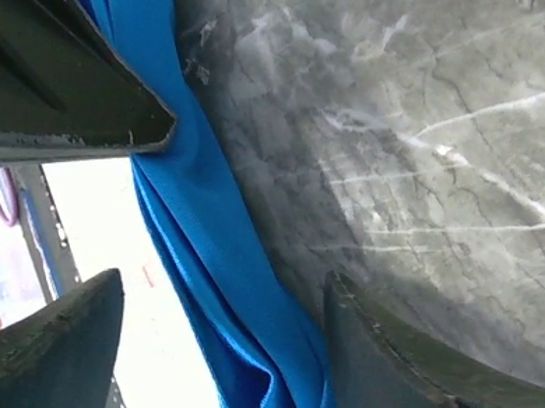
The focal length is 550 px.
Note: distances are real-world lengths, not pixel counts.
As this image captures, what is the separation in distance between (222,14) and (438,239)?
0.348 feet

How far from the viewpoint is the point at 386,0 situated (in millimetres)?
133

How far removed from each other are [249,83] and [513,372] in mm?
115

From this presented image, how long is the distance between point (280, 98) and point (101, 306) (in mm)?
84

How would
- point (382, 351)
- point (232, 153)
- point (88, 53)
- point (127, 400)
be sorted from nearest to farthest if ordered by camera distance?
point (382, 351) → point (88, 53) → point (232, 153) → point (127, 400)

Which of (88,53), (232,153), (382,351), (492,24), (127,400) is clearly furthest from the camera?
(127,400)

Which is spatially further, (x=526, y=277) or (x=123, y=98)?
(x=123, y=98)

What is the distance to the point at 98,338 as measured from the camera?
0.12m

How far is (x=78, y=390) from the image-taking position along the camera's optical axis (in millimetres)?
109

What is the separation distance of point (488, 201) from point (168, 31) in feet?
0.34

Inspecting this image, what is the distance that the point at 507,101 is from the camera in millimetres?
114

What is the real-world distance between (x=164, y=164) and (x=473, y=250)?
8.7 cm

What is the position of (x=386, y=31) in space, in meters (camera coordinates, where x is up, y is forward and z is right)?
(0.042, 0.135, 0.027)

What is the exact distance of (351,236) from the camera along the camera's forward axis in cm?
15.9

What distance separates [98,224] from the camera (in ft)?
1.12

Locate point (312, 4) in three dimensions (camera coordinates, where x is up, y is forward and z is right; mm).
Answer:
(55, 153, 11)

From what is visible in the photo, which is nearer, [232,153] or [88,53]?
[88,53]

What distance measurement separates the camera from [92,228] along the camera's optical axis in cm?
35.3

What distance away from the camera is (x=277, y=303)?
169 mm

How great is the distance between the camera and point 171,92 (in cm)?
16.5

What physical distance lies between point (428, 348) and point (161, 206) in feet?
0.31

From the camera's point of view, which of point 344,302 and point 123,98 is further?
point 123,98

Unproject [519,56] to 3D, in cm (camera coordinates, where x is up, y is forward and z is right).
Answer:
(2.9, 11.1, 4.8)
